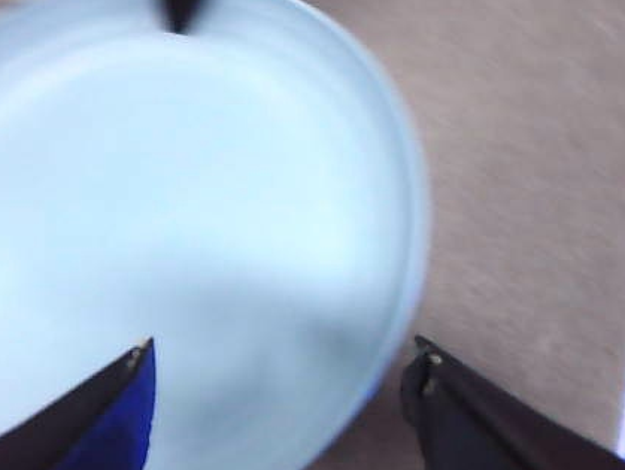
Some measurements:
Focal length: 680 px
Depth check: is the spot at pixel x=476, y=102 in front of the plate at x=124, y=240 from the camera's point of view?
No

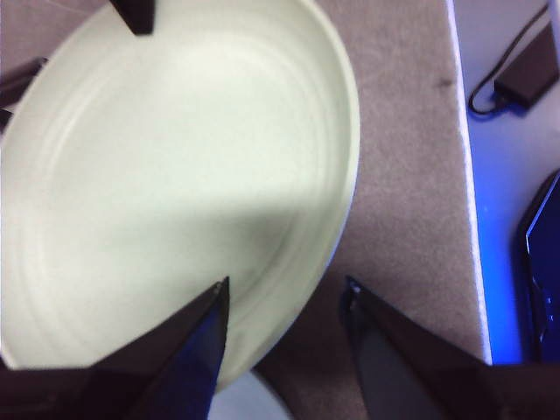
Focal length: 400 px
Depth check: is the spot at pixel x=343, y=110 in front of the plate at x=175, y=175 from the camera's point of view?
Yes

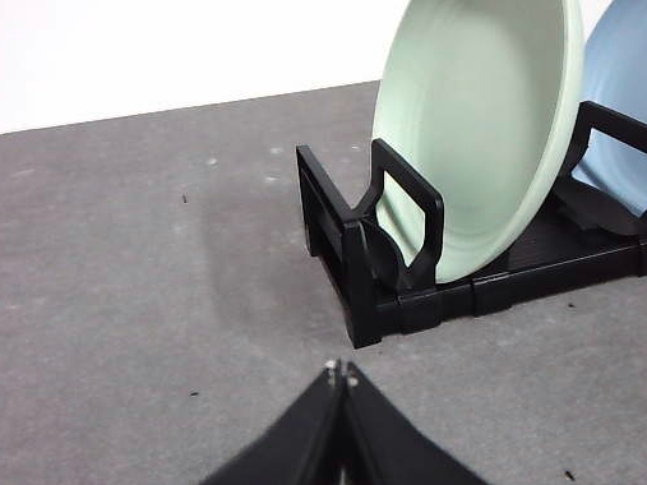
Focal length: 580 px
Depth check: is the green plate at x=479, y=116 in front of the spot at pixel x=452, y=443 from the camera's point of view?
No

